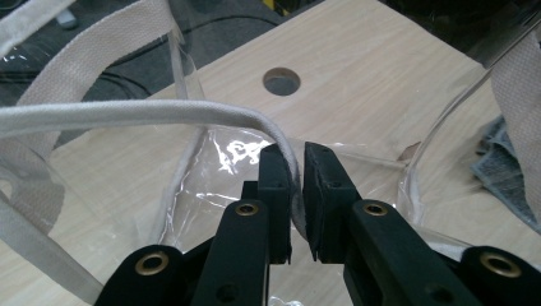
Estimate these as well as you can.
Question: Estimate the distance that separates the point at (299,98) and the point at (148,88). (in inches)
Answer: It's about 39.2 inches.

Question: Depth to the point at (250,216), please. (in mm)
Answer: Roughly 70 millimetres from the viewpoint.

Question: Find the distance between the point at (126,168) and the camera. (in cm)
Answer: Depth: 29.8 centimetres.

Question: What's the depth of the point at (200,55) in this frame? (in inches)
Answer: Its depth is about 49.9 inches.

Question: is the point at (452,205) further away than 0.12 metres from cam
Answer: Yep.

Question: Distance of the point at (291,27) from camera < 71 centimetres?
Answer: Yep.

